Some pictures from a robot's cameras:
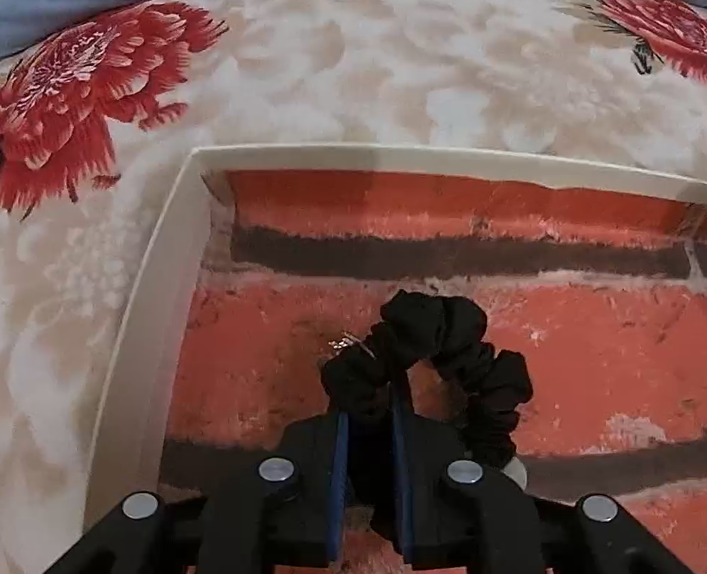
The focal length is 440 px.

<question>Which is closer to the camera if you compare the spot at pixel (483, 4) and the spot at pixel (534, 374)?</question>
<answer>The spot at pixel (534, 374) sits closer.</answer>
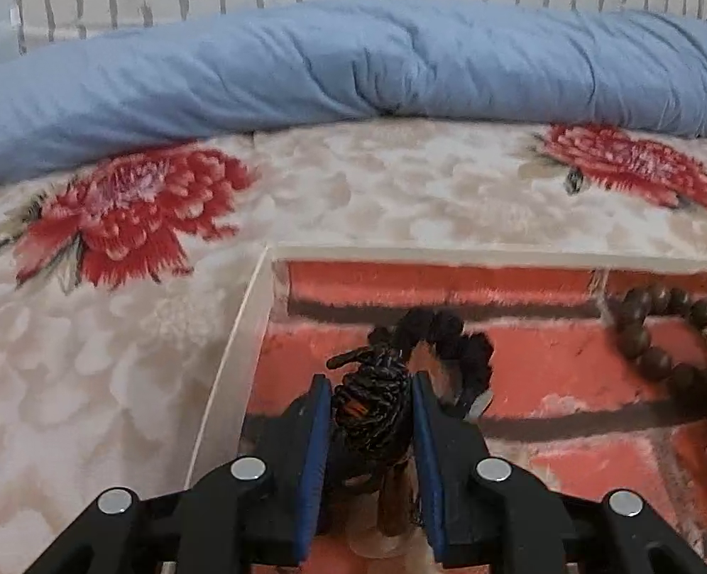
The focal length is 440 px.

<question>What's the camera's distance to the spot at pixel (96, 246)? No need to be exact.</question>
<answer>The depth is 311 mm.</answer>
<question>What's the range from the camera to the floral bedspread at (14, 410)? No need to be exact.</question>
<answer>The floral bedspread at (14, 410) sits about 187 mm away.</answer>
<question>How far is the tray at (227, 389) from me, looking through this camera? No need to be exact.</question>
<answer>I'd estimate 178 mm.</answer>
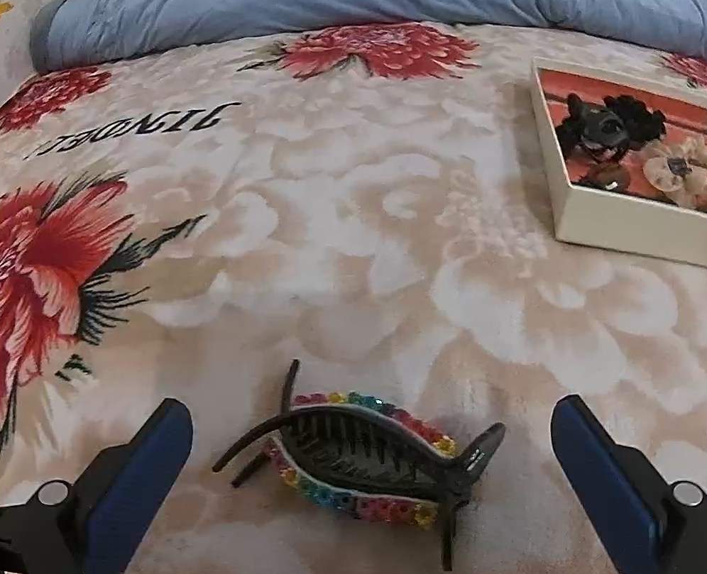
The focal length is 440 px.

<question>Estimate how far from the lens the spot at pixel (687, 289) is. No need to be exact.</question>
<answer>It's 180 mm away.</answer>
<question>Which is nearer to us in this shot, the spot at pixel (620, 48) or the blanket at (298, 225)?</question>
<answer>I'd say the blanket at (298, 225).</answer>
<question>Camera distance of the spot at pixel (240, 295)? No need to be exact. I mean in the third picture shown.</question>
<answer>I'd estimate 201 mm.</answer>
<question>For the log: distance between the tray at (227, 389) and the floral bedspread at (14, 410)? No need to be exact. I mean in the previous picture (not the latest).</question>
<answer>Estimated: 142 mm.</answer>
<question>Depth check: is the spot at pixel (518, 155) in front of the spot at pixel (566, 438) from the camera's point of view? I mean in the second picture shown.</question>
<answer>no</answer>
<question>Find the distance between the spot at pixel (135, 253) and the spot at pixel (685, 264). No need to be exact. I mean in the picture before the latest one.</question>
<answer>Around 403 mm, point to point.</answer>
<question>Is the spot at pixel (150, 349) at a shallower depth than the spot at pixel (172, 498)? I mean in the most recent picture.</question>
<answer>no</answer>
